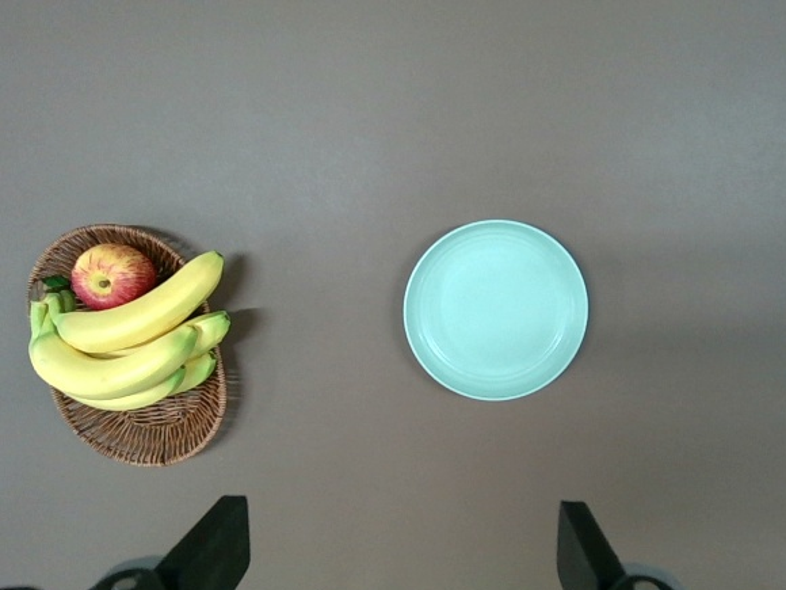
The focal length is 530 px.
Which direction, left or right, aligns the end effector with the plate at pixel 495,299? right
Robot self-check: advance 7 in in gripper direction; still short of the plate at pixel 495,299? yes
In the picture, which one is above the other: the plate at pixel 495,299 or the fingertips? the plate at pixel 495,299
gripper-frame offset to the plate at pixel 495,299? right 2.9 in, up 2.4 in and forward 16.9 in
